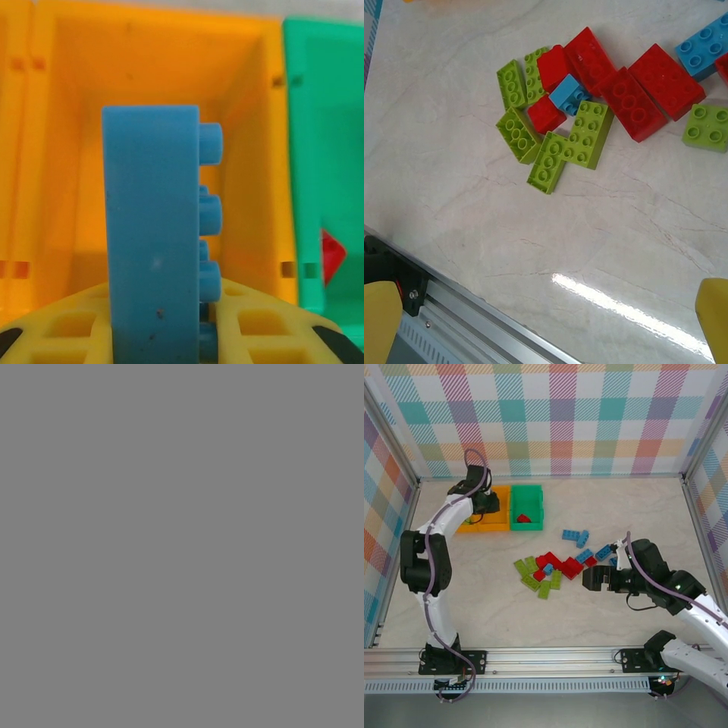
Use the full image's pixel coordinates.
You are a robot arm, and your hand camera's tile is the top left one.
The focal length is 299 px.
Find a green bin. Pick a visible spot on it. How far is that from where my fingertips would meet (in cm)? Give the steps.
Where the fingertips would meet: pixel (165, 295), depth ≈ 9.3 cm
Green bin: pixel (350, 114), depth ≈ 22.8 cm
Forward = object depth - fingertip depth = 22.8 - 9.3 = 13.5 cm
Right of the fingertips ≈ 14.4 cm
Down from the fingertips ≈ -8.8 cm
Distance = √(forward² + right² + down²) = √(13.5² + 14.4² + (-8.8)²) = 21.6 cm
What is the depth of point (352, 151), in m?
0.225
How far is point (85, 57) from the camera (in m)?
0.166
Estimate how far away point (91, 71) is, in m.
0.180
